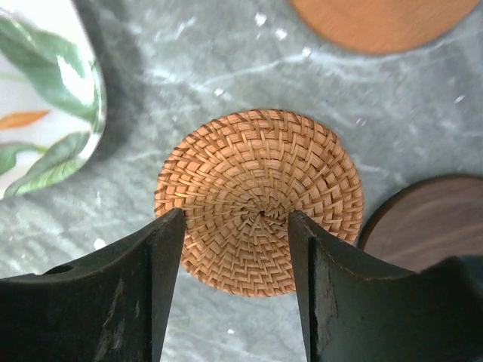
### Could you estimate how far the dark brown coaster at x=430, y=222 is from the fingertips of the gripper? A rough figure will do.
4 inches.

